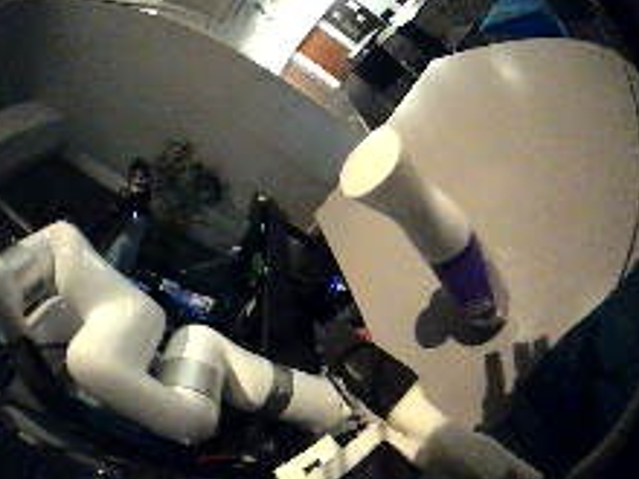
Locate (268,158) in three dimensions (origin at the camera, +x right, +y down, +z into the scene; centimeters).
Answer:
(-45.7, -77.2, 196.4)

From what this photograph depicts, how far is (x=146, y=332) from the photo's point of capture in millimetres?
204

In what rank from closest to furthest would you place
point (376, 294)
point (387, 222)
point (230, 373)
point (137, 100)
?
point (230, 373)
point (376, 294)
point (387, 222)
point (137, 100)

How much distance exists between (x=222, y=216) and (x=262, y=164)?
76.5cm

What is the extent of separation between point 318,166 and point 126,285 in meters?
2.011

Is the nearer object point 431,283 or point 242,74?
point 431,283

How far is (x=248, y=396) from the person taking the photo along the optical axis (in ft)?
0.908

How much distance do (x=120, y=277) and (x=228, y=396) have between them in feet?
0.789

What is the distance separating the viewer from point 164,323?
0.253 meters

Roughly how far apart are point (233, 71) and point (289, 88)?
49.7 cm

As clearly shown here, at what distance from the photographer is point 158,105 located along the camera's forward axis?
1522 millimetres

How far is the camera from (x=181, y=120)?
5.395 ft

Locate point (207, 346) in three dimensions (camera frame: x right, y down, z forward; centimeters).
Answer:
(-15.4, 15.6, 26.6)

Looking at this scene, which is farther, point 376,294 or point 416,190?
point 376,294

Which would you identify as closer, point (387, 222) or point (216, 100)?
point (387, 222)

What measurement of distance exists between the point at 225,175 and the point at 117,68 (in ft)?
5.497

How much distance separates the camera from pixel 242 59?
4.676 feet

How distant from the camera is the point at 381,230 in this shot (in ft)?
1.708

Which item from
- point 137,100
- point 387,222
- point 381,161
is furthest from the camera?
point 137,100

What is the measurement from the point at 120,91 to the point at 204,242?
199.3cm

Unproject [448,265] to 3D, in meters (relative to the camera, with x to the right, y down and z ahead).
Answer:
(0.111, 0.021, 0.177)

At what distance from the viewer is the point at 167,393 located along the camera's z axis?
170 mm

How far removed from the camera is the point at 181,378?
20.3cm
